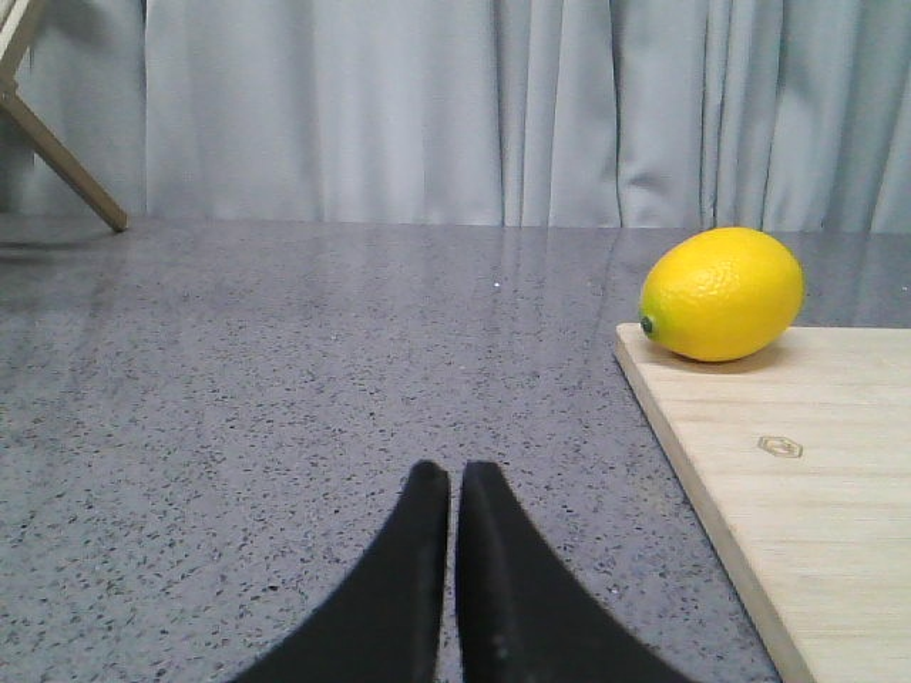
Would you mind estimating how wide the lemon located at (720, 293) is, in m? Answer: 0.081 m.
